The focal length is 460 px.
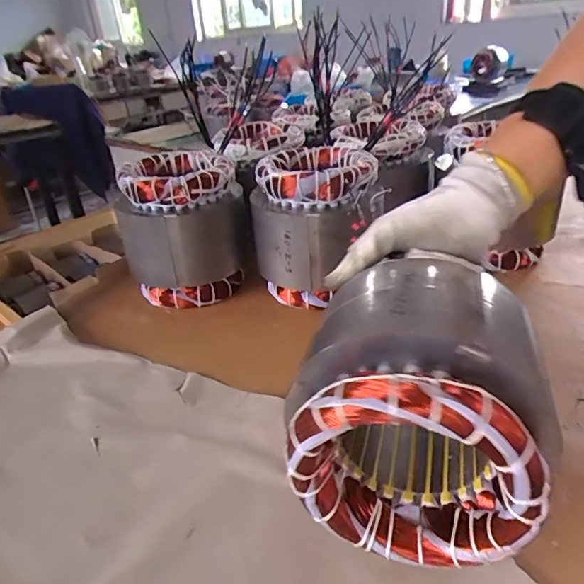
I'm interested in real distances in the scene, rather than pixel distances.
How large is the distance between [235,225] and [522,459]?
0.426 meters

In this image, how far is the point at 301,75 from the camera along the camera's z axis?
2221 millimetres

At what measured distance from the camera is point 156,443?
384 mm

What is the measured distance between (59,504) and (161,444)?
8.2cm

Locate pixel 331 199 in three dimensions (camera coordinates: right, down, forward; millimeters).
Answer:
(41, -95, 481)

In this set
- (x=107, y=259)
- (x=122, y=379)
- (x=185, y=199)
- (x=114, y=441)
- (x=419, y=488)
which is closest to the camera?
(x=419, y=488)

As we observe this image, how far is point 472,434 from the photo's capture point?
0.673 feet

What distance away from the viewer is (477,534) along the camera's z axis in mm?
250

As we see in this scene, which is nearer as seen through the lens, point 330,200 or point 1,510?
point 1,510

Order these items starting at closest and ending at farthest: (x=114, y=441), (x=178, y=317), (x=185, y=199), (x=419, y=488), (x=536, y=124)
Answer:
(x=419, y=488) < (x=536, y=124) < (x=114, y=441) < (x=185, y=199) < (x=178, y=317)

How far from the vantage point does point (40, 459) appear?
38.1cm

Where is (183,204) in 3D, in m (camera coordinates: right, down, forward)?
(-0.120, -0.098, 0.517)

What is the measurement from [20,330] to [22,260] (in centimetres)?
139.1

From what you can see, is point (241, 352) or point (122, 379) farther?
point (241, 352)

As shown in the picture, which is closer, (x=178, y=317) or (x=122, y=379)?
(x=122, y=379)

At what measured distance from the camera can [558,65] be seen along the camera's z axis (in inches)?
13.75

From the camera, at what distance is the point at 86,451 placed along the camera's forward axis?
38.3cm

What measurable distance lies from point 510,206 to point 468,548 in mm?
225

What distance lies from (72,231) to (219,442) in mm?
1713

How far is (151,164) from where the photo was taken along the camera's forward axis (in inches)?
22.85

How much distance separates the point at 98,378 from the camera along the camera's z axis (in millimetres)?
462

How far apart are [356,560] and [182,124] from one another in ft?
7.876

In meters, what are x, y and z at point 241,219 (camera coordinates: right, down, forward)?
(-0.061, -0.089, 0.568)
